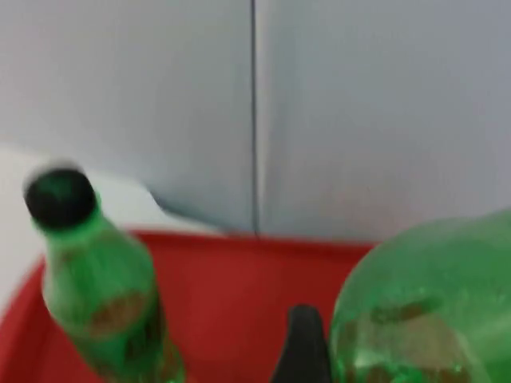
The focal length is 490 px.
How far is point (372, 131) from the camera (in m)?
0.38
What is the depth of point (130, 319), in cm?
27.3
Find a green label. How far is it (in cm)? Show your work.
Pixel: (130, 353)
Edge pixels: (90, 364), (165, 327)
Apparent span = √((165 - 90)² + (364 - 327)²) = 84 px
Physical span ≈ 5.0 cm
Distance = focal length · physical span / apparent span = 490 · 5.0 / 84 = 29.2 cm
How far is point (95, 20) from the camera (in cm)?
39.6
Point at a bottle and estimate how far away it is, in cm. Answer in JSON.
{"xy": [100, 290], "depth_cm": 25.9}
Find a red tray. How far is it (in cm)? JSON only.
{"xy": [229, 289], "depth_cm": 46.8}
